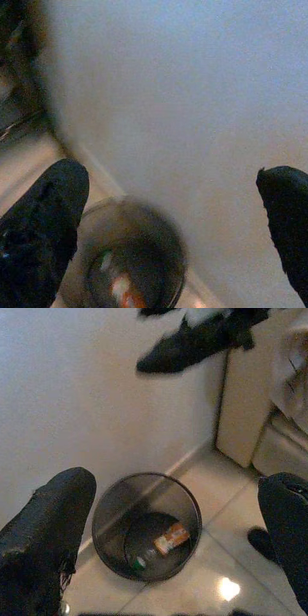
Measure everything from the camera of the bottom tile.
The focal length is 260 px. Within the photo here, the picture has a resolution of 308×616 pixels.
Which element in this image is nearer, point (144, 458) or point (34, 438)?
point (34, 438)

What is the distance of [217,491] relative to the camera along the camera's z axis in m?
0.90

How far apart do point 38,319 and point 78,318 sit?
0.05m

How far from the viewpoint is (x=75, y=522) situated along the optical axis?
0.08m

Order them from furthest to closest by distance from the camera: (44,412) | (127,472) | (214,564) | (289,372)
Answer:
(214,564) > (127,472) > (289,372) > (44,412)

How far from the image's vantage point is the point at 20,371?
13.29 inches

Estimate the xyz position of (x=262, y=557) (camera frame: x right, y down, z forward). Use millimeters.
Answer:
(330, 290, 802)

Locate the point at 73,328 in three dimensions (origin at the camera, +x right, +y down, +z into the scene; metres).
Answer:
(-0.106, -0.176, 0.349)

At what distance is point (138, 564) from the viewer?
2.418 feet

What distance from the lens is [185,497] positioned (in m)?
0.70

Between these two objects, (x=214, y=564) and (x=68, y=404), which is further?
(x=214, y=564)

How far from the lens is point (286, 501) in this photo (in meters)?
0.08

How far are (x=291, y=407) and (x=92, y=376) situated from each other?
0.45 m

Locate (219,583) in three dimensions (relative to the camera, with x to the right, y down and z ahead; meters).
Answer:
(0.195, 0.361, 0.784)

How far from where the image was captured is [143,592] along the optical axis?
0.73 m

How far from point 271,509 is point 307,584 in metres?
0.03

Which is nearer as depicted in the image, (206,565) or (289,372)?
(289,372)

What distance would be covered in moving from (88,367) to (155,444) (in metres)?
0.33

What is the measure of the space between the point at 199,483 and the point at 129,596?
1.363 ft

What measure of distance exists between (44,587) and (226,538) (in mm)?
842

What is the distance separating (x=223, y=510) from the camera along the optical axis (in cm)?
87.3

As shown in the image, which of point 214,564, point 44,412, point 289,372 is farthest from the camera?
point 214,564

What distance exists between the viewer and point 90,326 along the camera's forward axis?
1.184ft
